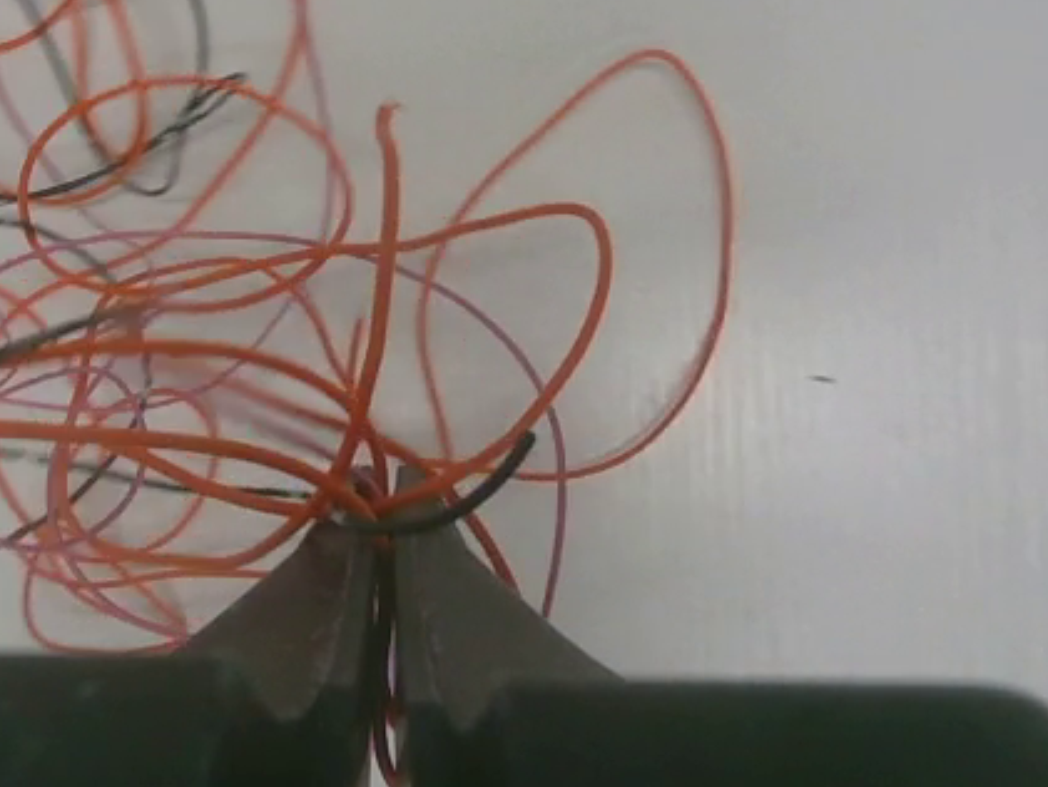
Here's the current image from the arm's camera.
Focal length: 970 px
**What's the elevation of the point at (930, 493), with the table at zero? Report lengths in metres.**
It's 0.000 m up.

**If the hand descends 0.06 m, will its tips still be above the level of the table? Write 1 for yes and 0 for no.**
1.

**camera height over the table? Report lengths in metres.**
It's 0.247 m up.

